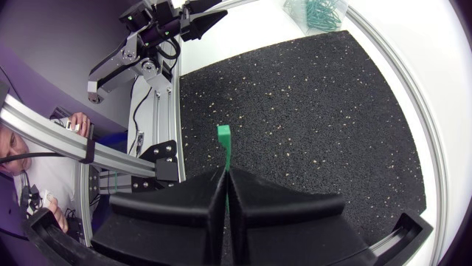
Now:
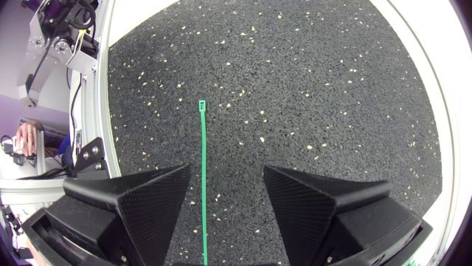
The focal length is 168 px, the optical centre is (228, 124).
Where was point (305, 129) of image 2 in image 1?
[313, 151]
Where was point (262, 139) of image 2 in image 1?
[288, 154]
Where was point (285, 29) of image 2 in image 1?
[308, 89]
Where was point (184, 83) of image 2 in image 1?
[243, 116]
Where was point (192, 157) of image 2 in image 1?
[245, 161]
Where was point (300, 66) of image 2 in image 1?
[314, 113]
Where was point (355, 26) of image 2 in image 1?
[356, 85]
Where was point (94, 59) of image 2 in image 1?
[169, 82]
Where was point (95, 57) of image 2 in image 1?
[170, 81]
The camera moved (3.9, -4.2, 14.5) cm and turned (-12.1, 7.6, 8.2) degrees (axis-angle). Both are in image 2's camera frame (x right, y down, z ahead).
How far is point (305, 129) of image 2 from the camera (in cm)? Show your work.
Match in image 1: (313, 151)
Lens distortion: too large to triangulate
Depth ≈ 18.7 cm
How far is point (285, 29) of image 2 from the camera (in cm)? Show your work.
Match in image 1: (308, 89)
Lens distortion: too large to triangulate
Depth ≈ 21.0 cm
